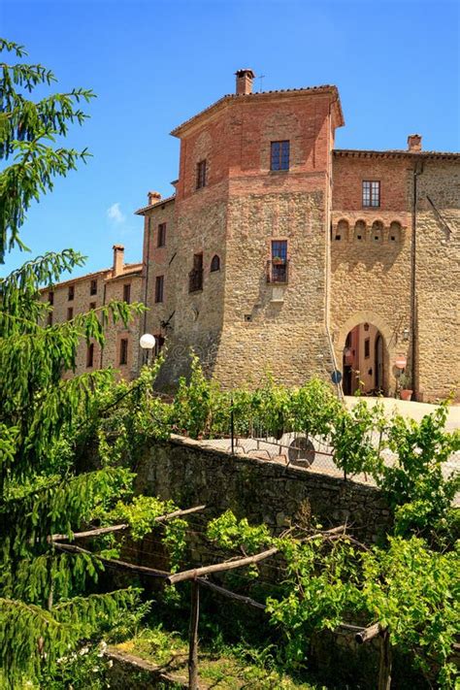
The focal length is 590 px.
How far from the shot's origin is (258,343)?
22.6m

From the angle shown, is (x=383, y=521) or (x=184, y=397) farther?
(x=184, y=397)

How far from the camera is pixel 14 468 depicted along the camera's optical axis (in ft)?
21.5

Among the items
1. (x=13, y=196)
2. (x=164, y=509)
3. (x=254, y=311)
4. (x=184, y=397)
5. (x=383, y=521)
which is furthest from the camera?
(x=254, y=311)

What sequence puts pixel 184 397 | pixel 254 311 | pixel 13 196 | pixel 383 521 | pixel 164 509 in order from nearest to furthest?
1. pixel 13 196
2. pixel 383 521
3. pixel 164 509
4. pixel 184 397
5. pixel 254 311

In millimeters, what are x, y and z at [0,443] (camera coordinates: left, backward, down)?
(2253, -5824, 962)

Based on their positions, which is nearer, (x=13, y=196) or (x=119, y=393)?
(x=13, y=196)

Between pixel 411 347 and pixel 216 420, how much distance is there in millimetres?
12654

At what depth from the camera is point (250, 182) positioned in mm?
23312

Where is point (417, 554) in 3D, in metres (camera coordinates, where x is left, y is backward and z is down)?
(-2.17, -6.84, 2.42)

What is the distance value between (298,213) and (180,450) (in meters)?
13.0

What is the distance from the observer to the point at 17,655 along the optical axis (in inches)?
216

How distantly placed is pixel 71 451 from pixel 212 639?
18.9ft

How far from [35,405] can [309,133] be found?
19.3 meters

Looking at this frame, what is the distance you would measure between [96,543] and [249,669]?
440cm

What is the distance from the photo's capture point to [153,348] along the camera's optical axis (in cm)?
2933

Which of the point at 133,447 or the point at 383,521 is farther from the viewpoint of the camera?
the point at 133,447

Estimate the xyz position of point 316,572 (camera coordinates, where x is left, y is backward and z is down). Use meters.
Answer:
(-1.43, -9.80, 3.75)

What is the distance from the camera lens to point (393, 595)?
242 inches

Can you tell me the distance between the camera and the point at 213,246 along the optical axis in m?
24.2

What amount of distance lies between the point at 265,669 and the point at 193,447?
4.40 m

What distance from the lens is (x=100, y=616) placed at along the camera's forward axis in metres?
7.12

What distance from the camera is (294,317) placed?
22484 millimetres
